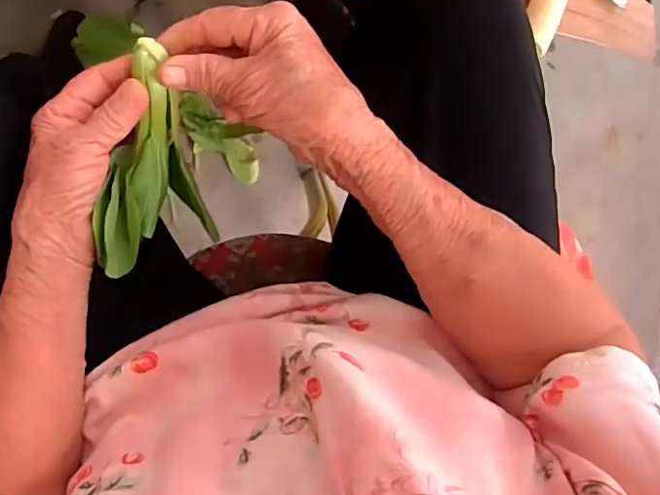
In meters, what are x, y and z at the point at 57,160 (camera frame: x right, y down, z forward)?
(-0.148, -0.047, 0.300)

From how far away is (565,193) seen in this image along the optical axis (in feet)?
2.864

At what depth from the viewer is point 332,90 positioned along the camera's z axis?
0.294 m

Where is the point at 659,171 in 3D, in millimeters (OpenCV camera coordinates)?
(536, -102, 849)

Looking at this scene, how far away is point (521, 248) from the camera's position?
1.032 feet

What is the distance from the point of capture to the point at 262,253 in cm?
50.6

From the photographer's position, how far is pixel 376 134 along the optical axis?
0.988 ft

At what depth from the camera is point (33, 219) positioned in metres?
0.299

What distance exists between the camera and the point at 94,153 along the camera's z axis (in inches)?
12.12

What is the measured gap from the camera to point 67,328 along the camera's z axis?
320 millimetres

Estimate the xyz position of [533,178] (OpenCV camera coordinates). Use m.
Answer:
(0.128, -0.039, 0.355)

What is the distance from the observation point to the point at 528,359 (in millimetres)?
313
